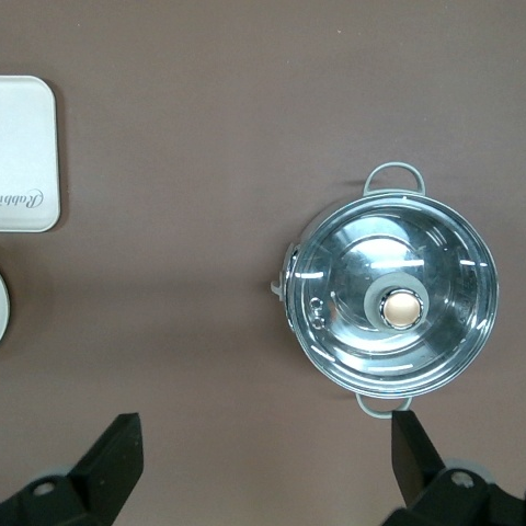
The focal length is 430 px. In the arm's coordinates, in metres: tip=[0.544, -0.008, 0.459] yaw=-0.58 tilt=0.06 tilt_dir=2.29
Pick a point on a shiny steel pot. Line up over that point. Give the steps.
Shiny steel pot: at (386, 287)
Spot straight below the gripper: (299, 286)
Error right in the image ≈ 0.094 m
Error up in the image ≈ 0.005 m
Image right, in the arm's axes = (cos(yaw), sin(yaw)) = (cos(-0.58), sin(-0.58)) = (0.836, -0.548)
Image up, in the arm's axes = (-sin(yaw), cos(yaw)) = (0.548, 0.836)
Move = error right × image right + error up × image up = 0.094 × (0.836, -0.548) + 0.005 × (0.548, 0.836) = (0.081, -0.047) m
New position = tip + move = (0.544, -0.008) + (0.081, -0.047) = (0.625, -0.055) m
Length of the move = √(0.081² + (-0.047)²) = 0.094 m
Lined up to begin with (within 0.02 m)? 0.094 ≥ 0.02, so no
